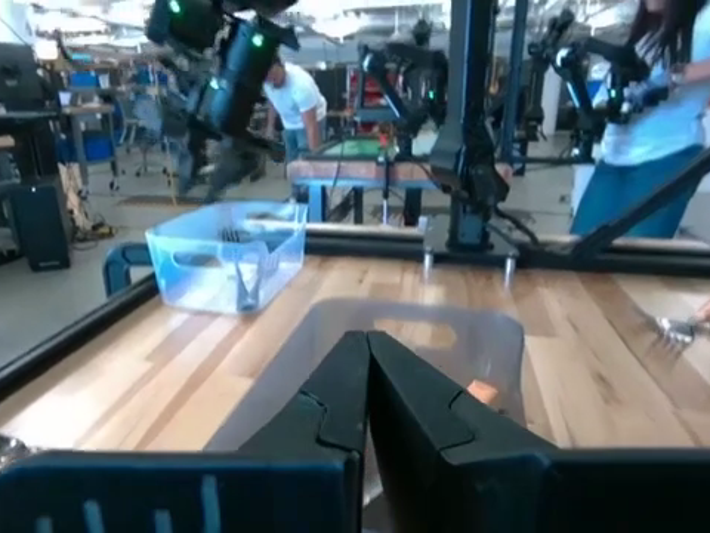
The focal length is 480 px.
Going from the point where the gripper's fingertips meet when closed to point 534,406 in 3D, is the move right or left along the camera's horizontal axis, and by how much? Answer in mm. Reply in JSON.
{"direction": "right", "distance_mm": 131}

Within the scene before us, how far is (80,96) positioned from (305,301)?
525.1cm

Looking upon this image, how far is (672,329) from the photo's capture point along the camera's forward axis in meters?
0.487

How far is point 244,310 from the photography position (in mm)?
510

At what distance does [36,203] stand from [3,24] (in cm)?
214.5

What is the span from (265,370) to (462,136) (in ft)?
1.259

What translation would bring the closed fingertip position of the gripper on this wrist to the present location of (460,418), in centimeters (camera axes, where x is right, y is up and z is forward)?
(1.1, -0.1, -4.4)

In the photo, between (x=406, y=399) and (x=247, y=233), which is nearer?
(x=406, y=399)

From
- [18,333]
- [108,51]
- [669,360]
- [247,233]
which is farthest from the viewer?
[108,51]

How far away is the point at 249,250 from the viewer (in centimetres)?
48.7

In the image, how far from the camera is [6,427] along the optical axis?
1.061 ft

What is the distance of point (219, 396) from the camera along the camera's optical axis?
369 mm

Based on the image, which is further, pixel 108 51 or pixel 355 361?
pixel 108 51

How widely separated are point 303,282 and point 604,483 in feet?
1.884

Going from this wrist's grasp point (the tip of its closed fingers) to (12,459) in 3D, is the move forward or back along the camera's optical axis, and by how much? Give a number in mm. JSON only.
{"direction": "forward", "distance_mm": 182}

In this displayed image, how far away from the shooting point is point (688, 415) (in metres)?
0.358

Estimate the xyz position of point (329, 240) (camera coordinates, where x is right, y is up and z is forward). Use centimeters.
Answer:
(-4.0, 3.9, 72.2)

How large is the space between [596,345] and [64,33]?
539.7cm

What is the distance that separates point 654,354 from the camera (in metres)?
0.442

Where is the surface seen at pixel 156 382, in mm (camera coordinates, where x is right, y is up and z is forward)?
(-164, -95, 382)

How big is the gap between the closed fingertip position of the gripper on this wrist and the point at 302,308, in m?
0.421

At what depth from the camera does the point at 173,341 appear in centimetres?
44.9

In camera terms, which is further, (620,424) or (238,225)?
(238,225)

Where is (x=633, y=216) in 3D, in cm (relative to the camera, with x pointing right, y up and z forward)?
(34.8, 6.2, 62.1)

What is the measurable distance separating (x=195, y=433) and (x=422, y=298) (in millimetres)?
308

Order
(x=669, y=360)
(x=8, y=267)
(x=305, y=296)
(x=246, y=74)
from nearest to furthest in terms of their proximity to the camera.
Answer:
(x=669, y=360) → (x=246, y=74) → (x=305, y=296) → (x=8, y=267)

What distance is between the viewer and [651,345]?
0.457m
